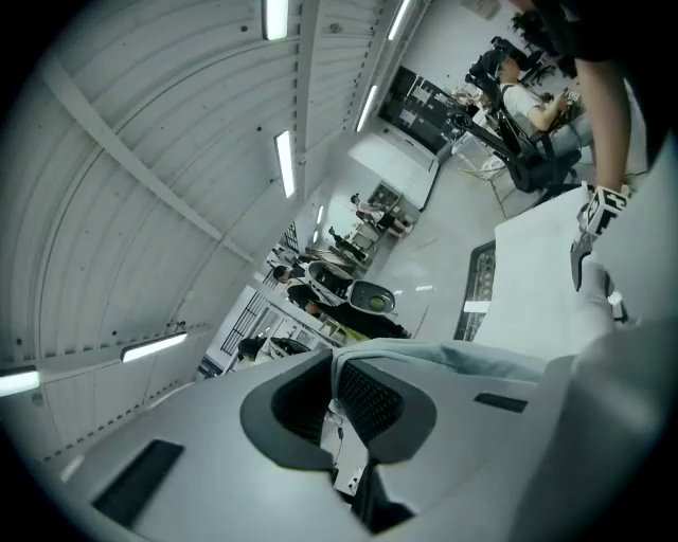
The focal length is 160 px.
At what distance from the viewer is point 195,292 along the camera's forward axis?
7.441ft

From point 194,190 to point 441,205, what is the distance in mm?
4108

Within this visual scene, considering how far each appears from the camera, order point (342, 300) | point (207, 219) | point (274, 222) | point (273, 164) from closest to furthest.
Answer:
point (342, 300)
point (207, 219)
point (273, 164)
point (274, 222)

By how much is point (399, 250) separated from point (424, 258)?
1.305 m

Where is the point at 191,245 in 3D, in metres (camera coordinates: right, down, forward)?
(-1.938, -0.351, 1.707)

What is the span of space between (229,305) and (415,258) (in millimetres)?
4207

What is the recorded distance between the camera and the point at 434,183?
12.489 ft

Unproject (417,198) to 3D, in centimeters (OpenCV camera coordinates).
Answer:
(211.0, -185.8, 360.8)

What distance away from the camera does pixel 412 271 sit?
2.636 meters

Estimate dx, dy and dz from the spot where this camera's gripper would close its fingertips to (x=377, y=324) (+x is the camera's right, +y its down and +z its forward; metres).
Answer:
(0.413, 0.479, 1.402)

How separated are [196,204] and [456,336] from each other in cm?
255.8

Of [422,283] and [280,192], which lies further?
[280,192]

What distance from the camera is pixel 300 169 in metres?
2.950

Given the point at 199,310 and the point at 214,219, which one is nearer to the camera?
the point at 214,219

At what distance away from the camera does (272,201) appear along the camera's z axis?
3.013 m

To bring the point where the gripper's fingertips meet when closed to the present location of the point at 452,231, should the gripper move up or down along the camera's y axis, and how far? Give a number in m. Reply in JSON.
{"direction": "up", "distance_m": 0.661}

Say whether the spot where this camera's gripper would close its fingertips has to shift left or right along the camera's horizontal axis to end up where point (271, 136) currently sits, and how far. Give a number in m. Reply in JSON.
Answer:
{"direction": "left", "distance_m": 0.901}

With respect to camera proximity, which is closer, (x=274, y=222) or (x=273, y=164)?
(x=273, y=164)

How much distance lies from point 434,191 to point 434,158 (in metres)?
1.691

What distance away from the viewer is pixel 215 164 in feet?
4.425

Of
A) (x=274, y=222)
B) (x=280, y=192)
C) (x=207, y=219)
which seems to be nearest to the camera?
(x=207, y=219)

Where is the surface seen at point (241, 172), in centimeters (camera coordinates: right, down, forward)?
(-127.7, -134.8, 177.9)

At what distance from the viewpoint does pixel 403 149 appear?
3866 millimetres

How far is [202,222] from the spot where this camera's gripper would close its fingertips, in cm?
216.1

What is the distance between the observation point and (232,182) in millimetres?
1764

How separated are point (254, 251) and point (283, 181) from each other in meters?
2.104

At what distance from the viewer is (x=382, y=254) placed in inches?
171.02
